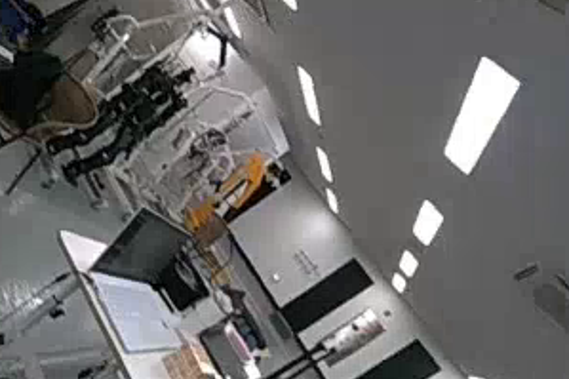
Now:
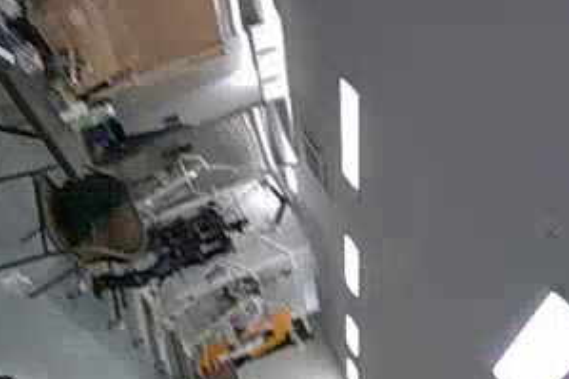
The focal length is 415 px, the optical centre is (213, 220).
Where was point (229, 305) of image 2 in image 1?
[203, 166]
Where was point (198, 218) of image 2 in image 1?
[143, 78]
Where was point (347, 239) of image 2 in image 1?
[299, 68]
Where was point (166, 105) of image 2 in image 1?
out of view
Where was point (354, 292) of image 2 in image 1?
[317, 121]
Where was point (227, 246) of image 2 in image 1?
[179, 101]
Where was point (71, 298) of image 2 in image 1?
[46, 187]
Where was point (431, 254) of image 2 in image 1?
[376, 57]
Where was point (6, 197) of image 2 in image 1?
out of view
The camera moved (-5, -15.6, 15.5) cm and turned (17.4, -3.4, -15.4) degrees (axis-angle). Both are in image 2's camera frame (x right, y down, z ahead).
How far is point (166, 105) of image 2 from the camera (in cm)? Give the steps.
Same point in image 1: out of view, so can't triangulate
Depth ≈ 554.1 cm
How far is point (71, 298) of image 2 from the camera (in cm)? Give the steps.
Same point in image 1: (46, 187)
Lens distortion: small
With the camera's turn undone = (46, 187) rotated by (-17.4, 3.4, 15.4) degrees = (71, 273)
Disparity in y = 273 − 298 = -25 px
Pixels from centre = 273 − 220 = 53 px
Depth = (focal length × move down − pixels from centre × move ahead) ÷ disparity = (415 × (-15.6) − 53 × 15.5) ÷ (-25) = (-6474 − 821.5) ÷ (-25) = -7295.5 ÷ (-25) = 291.8 cm
